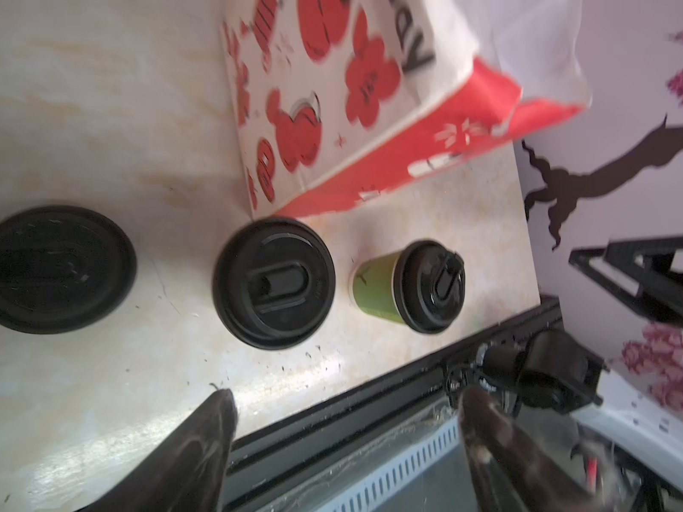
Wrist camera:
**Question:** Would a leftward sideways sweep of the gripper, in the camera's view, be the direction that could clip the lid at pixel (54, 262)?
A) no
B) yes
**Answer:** B

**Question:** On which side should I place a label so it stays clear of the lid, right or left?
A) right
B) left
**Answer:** A

